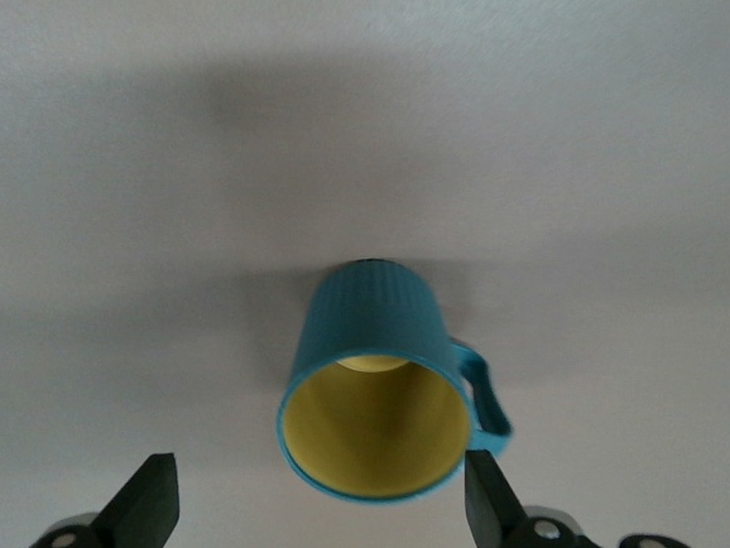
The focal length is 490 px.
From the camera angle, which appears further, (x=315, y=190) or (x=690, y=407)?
(x=690, y=407)

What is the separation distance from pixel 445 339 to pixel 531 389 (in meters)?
0.11

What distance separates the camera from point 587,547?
103 mm

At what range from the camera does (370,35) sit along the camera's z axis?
0.735 feet

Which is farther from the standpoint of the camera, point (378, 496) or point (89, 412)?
point (89, 412)

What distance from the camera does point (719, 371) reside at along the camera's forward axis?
298 mm

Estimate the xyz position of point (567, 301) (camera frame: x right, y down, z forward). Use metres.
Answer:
(0.115, 0.016, 0.280)

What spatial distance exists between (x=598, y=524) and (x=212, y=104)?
0.38 meters

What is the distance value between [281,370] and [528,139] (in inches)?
7.61

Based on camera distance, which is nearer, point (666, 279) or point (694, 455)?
point (666, 279)

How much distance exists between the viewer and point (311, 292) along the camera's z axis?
279mm

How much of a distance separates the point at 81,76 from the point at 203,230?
9.3cm

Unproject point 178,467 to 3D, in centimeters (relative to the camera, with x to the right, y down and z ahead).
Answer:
(-13.2, 13.8, 34.0)

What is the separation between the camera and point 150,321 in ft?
0.95

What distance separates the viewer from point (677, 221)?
0.850ft

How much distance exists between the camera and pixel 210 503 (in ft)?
1.17

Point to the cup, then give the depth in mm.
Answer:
(376,380), 291 mm

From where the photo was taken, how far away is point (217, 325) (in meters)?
0.29
